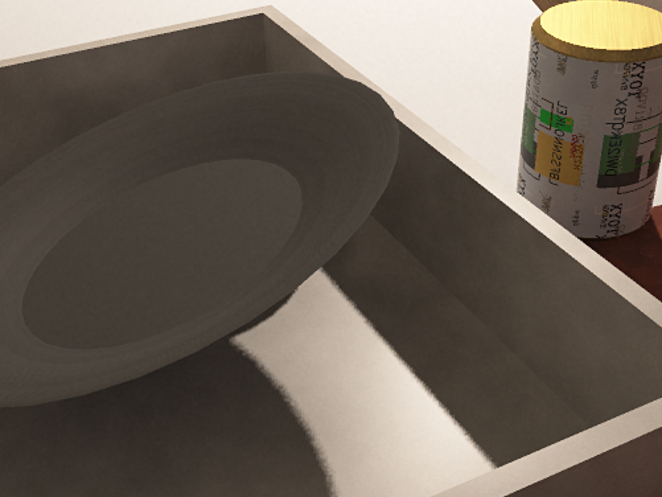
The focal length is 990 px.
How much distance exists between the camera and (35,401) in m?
0.339

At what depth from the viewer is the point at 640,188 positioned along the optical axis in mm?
517

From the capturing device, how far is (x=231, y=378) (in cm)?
44.6

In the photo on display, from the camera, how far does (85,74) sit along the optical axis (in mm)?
583

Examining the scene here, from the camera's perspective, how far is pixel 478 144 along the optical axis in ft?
2.068

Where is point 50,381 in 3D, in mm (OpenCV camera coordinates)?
(-101, 48, 359)

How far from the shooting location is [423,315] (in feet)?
1.574

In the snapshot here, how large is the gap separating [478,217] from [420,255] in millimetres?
69

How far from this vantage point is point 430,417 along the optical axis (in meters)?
0.423

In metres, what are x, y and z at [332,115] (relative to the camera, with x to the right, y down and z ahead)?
(0.001, -0.061, 0.455)

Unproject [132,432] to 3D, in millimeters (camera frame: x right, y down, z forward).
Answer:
(-83, 78, 419)

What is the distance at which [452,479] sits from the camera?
0.394 m

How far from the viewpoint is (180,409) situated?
0.431m
